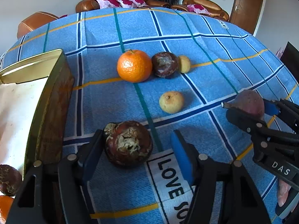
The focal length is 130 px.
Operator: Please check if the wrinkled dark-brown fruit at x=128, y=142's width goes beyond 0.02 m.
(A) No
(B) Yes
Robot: B
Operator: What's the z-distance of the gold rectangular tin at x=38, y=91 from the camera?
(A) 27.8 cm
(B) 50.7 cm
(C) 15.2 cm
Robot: C
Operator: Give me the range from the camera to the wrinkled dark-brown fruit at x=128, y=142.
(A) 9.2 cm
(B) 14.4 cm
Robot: A
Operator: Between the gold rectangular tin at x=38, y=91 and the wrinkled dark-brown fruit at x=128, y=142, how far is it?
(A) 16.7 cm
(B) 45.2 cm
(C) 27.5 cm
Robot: A
